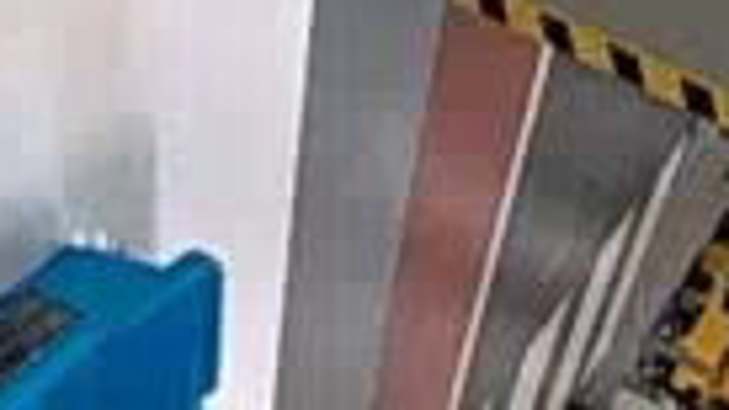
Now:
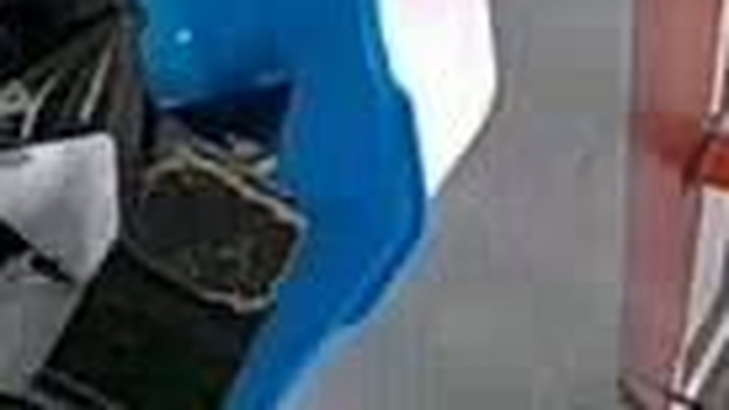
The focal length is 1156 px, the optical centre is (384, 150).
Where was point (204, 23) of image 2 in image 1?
[59, 406]
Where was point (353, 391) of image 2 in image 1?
out of view
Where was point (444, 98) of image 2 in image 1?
out of view
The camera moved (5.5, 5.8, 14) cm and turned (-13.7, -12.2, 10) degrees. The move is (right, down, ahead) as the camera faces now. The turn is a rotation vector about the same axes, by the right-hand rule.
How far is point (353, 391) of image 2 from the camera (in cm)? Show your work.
In image 1: out of view, so can't triangulate
Depth ≈ 296.2 cm
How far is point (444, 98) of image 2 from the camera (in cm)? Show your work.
In image 1: out of view, so can't triangulate
Depth ≈ 78.5 cm
